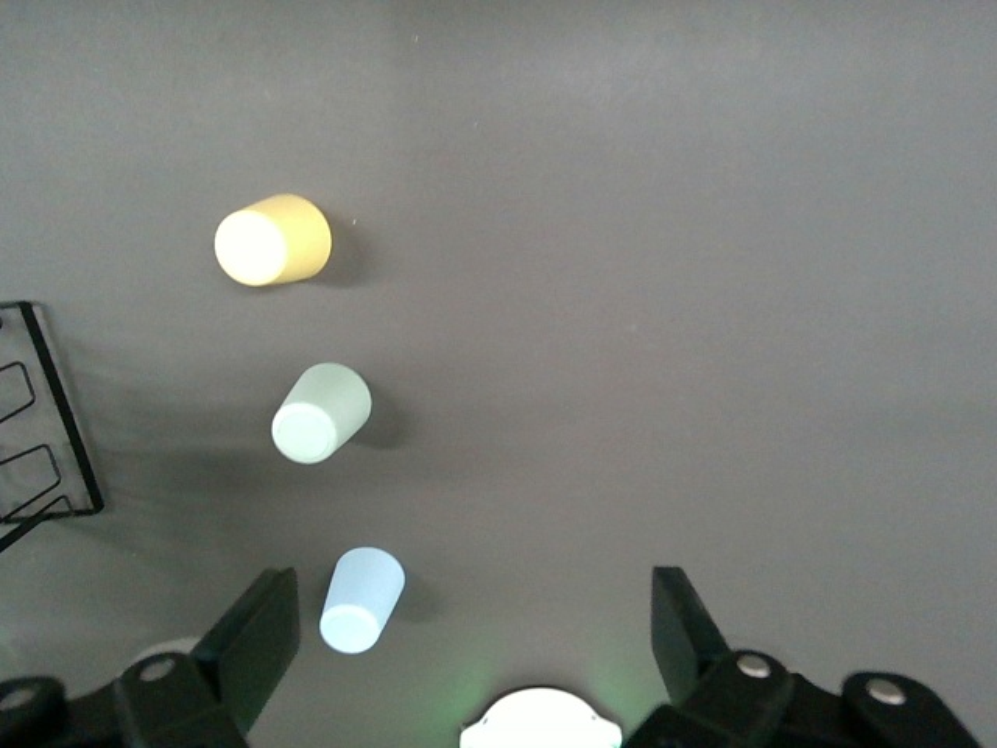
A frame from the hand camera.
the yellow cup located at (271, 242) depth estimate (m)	0.46
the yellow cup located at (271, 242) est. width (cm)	7
